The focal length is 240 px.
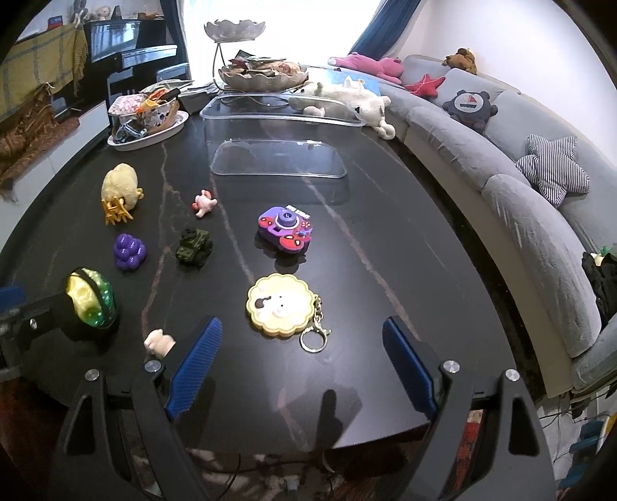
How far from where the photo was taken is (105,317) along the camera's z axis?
135mm

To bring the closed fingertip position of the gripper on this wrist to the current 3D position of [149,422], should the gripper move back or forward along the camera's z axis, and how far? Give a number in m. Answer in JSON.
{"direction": "back", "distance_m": 0.088}

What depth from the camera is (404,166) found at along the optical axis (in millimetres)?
431

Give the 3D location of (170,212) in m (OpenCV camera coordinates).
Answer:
(-0.164, -0.049, 0.262)

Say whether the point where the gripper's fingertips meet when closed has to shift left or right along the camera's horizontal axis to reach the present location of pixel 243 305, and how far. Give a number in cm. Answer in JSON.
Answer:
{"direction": "left", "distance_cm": 5.1}

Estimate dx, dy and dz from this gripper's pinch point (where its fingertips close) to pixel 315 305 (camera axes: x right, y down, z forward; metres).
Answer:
(0.011, 0.010, 0.070)

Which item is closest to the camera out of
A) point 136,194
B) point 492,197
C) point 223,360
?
point 223,360

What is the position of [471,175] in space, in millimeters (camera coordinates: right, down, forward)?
(661, -294, 714)

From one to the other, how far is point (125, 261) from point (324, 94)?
0.570m

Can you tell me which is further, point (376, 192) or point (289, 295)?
point (376, 192)

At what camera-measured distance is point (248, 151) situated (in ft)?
0.996

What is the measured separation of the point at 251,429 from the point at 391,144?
1672 millimetres

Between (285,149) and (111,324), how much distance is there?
29.4cm

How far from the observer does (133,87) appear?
1311 millimetres

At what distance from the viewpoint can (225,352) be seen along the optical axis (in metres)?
0.167

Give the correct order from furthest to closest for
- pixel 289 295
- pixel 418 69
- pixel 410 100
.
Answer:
pixel 418 69, pixel 410 100, pixel 289 295

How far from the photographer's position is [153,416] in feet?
0.145

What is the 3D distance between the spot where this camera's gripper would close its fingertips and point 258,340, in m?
0.070

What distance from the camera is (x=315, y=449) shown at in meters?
0.125

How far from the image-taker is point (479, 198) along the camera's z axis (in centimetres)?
71.4

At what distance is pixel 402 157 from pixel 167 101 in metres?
1.344

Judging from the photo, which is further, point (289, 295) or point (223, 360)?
point (289, 295)

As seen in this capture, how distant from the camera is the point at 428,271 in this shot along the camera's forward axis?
24.9 centimetres

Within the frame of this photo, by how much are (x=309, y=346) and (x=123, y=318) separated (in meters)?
0.170

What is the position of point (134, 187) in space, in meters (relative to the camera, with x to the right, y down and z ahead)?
(-0.214, -0.081, 0.240)

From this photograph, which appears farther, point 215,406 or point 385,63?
point 385,63

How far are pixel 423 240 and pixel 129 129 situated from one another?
0.556m
